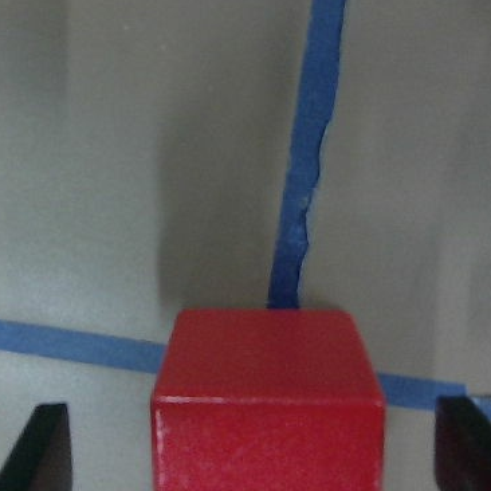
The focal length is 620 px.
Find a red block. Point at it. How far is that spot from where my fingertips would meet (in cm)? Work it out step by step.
Where the fingertips would meet: at (248, 415), depth ≈ 16.0 cm
Red block: at (270, 401), depth ≈ 13.1 cm
Ahead = object depth - fingertip depth = 13.1 - 16.0 = -2.9 cm
Right of the fingertips ≈ 0.2 cm
Down from the fingertips ≈ -1.3 cm
Distance = √(ahead² + right² + down²) = √((-2.9)² + 0.2² + (-1.3)²) = 3.2 cm
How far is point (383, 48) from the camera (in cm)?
15.9
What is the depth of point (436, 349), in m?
0.17
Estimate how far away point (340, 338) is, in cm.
15.7
